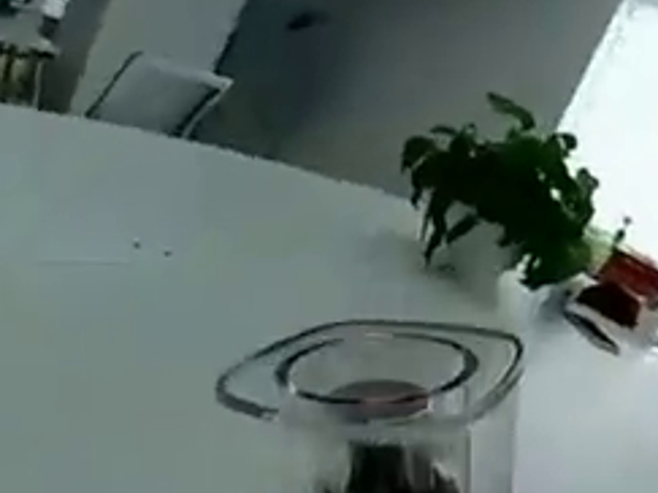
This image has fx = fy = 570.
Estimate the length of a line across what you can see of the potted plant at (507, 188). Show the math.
Real size ≈ 33.3 cm
Endpoints: (410, 179), (590, 197)
Apparent size = √((590 - 410)² + (197 - 179)²) = 181 px
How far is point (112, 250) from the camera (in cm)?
49.3
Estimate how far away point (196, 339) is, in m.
0.427
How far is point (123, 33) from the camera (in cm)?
221.3
